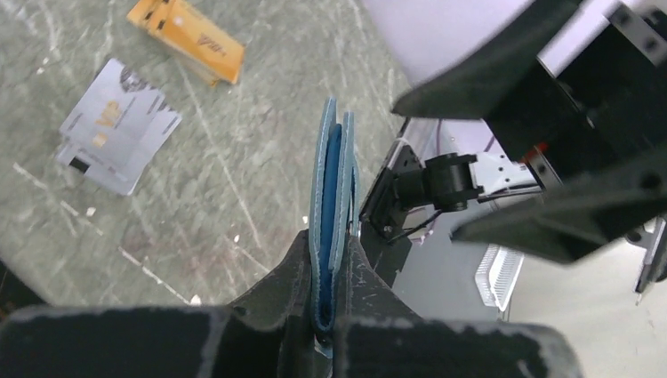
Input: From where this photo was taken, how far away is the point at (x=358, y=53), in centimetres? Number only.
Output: 67.3
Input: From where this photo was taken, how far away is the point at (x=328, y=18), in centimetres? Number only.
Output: 62.9
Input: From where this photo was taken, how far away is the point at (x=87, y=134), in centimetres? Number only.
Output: 32.7
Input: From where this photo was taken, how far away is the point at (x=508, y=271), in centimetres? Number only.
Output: 89.6
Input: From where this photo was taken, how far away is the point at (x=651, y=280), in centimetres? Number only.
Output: 61.4
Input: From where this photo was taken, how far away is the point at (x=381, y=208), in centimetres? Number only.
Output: 61.7
